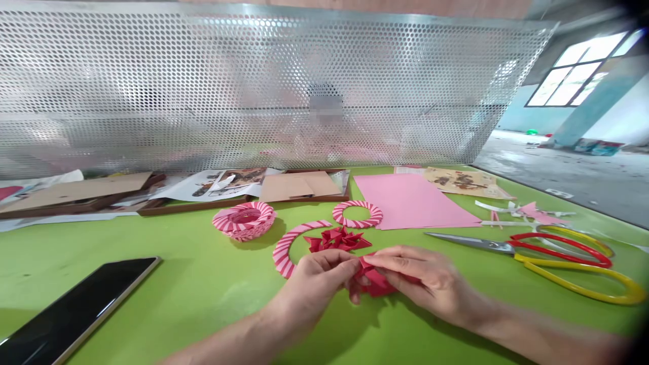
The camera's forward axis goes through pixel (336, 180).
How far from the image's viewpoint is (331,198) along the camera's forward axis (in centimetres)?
39.2

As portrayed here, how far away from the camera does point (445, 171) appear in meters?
0.576

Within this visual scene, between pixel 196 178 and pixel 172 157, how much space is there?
15.46 inches

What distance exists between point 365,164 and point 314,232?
0.430 meters

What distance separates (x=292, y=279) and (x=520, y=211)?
49.8 centimetres

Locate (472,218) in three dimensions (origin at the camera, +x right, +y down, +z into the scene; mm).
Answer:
(282, 104, 333)

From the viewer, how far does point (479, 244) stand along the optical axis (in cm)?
26.5

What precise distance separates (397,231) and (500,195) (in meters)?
0.327

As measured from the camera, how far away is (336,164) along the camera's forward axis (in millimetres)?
632

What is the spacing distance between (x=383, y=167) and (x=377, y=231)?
1.281 feet

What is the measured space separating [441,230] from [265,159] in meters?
0.682

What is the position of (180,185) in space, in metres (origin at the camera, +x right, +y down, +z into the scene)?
(-0.471, 0.020, 0.481)

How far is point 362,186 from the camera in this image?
481 mm

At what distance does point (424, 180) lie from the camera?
51.4 cm

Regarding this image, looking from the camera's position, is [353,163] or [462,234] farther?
[353,163]

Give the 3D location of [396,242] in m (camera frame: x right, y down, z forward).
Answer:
(0.104, 0.145, 0.280)

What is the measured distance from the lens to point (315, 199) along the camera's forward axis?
1.275 ft

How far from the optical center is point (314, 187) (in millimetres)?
428

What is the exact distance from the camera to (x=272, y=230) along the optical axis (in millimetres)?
316
